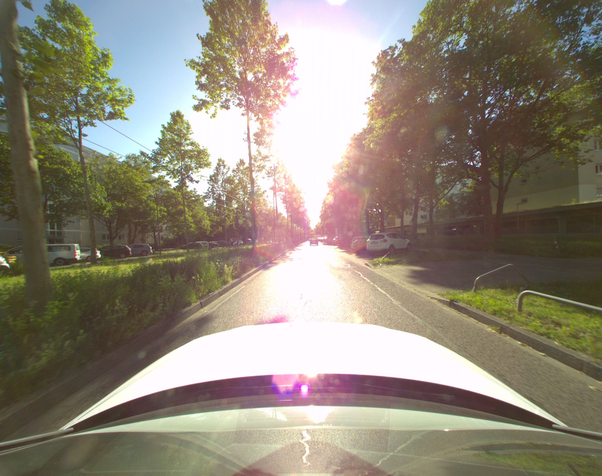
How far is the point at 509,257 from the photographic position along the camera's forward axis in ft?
34.3

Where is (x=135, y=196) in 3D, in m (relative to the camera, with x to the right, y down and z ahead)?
(-26.41, -6.24, 35.17)

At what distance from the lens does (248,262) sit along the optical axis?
10.9m

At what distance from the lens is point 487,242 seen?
1539 centimetres

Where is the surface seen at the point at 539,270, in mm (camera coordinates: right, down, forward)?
(7661, 1086, 7354)

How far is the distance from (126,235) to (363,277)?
63.4m

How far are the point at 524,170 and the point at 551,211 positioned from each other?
9735 millimetres

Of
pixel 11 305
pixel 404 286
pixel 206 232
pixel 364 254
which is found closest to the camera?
pixel 11 305

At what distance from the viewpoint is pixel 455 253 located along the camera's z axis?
491 inches

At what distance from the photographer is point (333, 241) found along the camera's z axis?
135 feet

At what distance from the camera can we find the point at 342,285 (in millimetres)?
7118

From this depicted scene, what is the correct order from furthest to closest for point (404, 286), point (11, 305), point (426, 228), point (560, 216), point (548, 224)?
point (426, 228), point (548, 224), point (560, 216), point (404, 286), point (11, 305)

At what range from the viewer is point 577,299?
4.38 metres

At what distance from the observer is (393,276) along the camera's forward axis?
28.4ft

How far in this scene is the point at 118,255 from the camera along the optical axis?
1060 inches

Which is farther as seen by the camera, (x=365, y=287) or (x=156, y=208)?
(x=156, y=208)

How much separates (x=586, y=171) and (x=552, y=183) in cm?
293

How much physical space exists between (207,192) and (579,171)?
50558 mm

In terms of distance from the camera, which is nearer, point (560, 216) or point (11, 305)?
point (11, 305)

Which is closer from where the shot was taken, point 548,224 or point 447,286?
point 447,286

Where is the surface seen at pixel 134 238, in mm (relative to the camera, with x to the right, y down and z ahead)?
(-35476, 322, 46735)

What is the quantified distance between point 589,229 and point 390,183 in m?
23.1

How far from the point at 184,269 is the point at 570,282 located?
1001 centimetres
